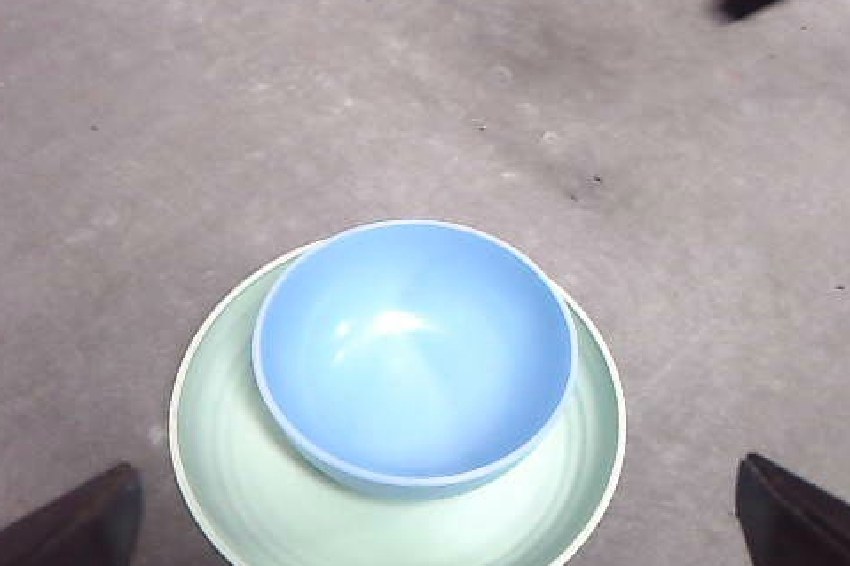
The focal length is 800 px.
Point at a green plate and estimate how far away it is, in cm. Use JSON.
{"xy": [348, 554], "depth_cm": 32.3}
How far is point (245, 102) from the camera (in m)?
0.522
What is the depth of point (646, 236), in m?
0.465
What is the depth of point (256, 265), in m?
0.437
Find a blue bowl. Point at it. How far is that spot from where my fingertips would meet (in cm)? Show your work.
Where the fingertips would meet: at (449, 482), depth ~ 12.3 cm
Blue bowl: at (416, 345), depth ~ 39.9 cm
Forward = object depth - fingertip depth = 39.9 - 12.3 = 27.6 cm
Right of the fingertips ~ -1.4 cm
Down from the fingertips ~ -0.2 cm
Straight-line distance = sqrt(forward**2 + right**2 + down**2) = sqrt(27.6**2 + (-1.4)**2 + (-0.2)**2) = 27.6 cm
